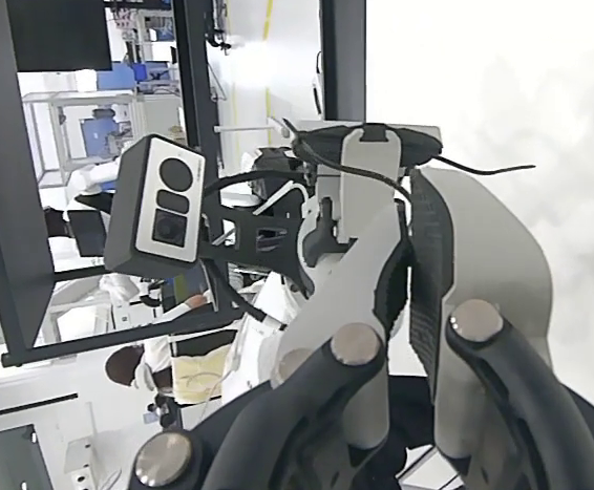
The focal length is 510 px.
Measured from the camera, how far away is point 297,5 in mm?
2892

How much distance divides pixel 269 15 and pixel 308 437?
3.736 metres

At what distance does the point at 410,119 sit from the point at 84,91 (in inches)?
169.20

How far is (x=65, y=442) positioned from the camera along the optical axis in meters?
4.796

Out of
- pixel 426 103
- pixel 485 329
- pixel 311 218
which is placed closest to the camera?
pixel 485 329

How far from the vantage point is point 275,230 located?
0.981 ft

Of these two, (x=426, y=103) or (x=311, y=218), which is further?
(x=426, y=103)

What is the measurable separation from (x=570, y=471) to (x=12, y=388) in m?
5.160

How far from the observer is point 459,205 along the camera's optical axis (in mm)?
90

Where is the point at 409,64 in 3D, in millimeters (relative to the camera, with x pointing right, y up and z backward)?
(100, 166, -453)

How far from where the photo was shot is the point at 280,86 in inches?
135.02

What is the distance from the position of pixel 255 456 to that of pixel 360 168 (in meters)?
0.132

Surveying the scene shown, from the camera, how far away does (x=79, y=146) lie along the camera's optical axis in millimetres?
4317

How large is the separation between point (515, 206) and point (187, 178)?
0.217m

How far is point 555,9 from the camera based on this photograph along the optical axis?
0.861 ft

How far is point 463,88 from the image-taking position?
37.5cm

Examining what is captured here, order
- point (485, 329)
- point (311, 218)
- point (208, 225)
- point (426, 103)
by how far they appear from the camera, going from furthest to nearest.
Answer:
point (426, 103) → point (208, 225) → point (311, 218) → point (485, 329)

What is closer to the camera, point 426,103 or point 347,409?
point 347,409

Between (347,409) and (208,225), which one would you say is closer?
(347,409)

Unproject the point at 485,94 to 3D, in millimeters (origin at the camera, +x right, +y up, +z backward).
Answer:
(135, 108, -349)

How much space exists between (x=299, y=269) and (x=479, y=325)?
0.208 metres

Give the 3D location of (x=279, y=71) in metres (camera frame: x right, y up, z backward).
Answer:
(-0.150, 1.146, -3.424)

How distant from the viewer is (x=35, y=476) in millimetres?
4810
